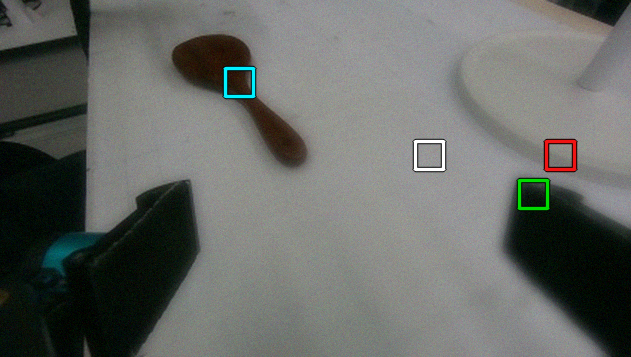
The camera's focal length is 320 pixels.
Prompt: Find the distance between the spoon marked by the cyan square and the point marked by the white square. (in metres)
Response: 0.172 m

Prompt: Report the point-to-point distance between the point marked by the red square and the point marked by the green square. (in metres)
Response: 0.173 m

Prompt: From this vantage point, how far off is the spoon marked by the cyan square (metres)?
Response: 0.284 m

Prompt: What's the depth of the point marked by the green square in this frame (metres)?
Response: 0.084 m

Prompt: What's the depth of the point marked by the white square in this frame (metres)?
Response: 0.235 m

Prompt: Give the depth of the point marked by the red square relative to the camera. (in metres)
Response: 0.217 m

